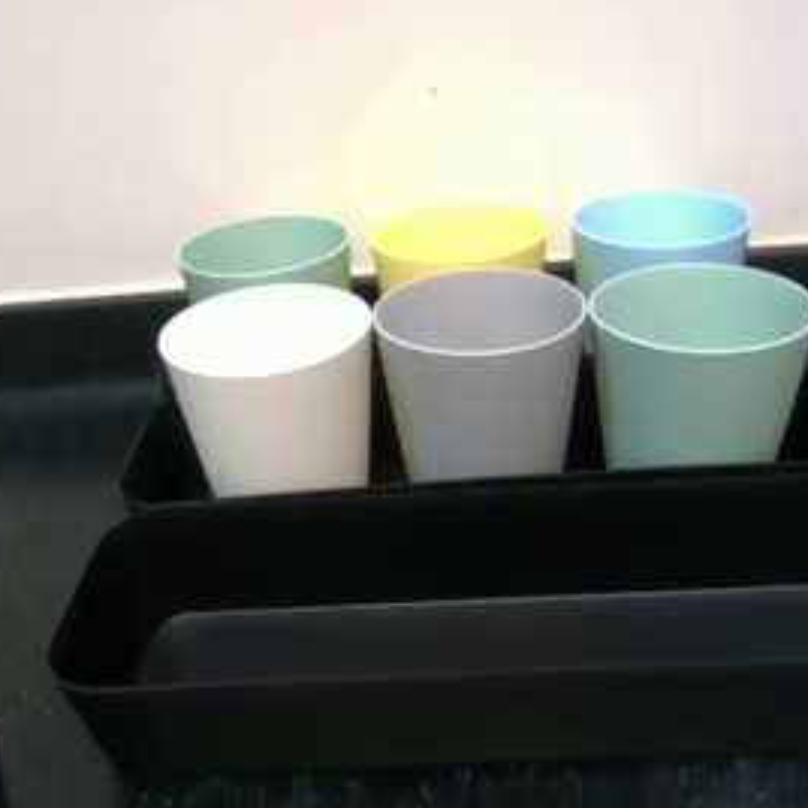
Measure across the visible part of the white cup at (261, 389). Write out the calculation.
Physical span ≈ 6.7 cm
Endpoints: (177, 396), (369, 381)
Span in pixels = √((369 − 177)² + (396 − 381)²) = 193 px
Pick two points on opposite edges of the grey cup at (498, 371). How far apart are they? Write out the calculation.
Physical span ≈ 6.6 cm
Endpoints: (387, 379), (577, 367)
Span in pixels = √((577 − 387)² + (379 − 367)²) = 190 px
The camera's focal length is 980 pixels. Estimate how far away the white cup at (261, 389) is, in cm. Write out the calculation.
Distance = focal length × physical span / span in pixels = 980 × 6.7 / 193 = 34.0 cm
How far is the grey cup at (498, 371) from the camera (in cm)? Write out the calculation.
Distance = focal length × physical span / span in pixels = 980 × 6.6 / 190 = 34.0 cm
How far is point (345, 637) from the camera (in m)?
0.332
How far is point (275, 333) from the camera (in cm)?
36.8
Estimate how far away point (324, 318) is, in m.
0.365
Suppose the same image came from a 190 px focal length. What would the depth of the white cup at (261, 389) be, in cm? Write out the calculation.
Distance = focal length × physical span / span in pixels = 190 × 6.7 / 193 = 6.6 cm
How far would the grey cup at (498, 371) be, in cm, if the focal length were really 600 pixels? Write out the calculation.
Distance = focal length × physical span / span in pixels = 600 × 6.6 / 190 = 20.8 cm
